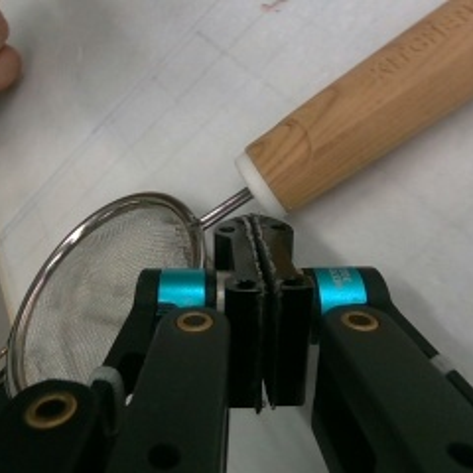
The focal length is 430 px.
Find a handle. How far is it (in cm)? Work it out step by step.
Position in the image: (418, 99)
Edges: (393, 39), (446, 116)
Size in pixels = √((446 - 393)² + (116 - 39)²) = 93 px
Physical size ≈ 2.2 cm
Depth = focal length · physical size / size in pixels = 430 · 2.2 / 93 = 10.2 cm
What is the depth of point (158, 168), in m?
0.15
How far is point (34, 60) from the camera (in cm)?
23.2
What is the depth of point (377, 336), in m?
0.06
